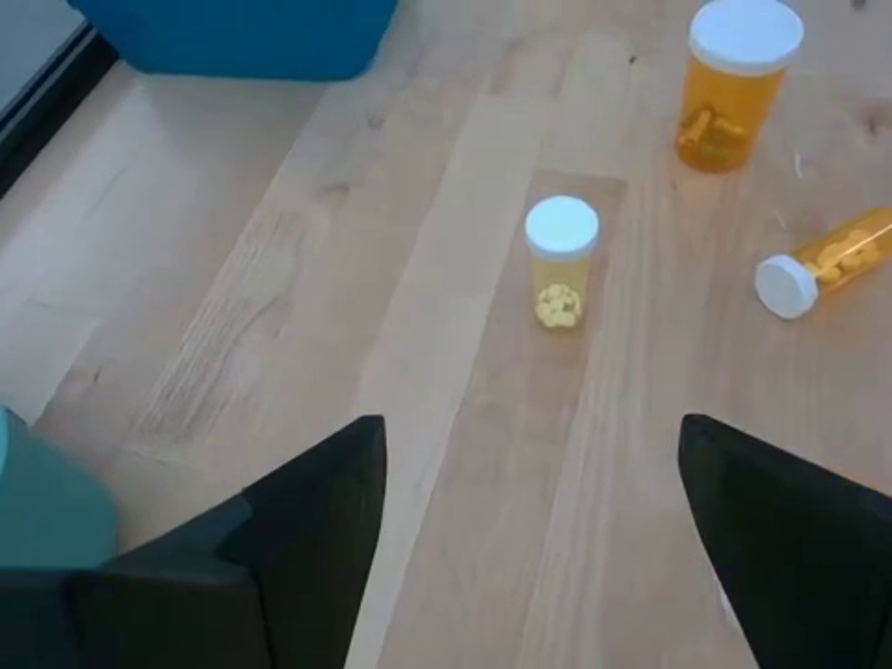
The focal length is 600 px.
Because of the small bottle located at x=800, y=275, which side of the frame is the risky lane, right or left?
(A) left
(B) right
(B)
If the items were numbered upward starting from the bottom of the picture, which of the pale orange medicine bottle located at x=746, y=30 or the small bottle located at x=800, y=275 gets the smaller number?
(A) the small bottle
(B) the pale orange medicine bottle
(A)
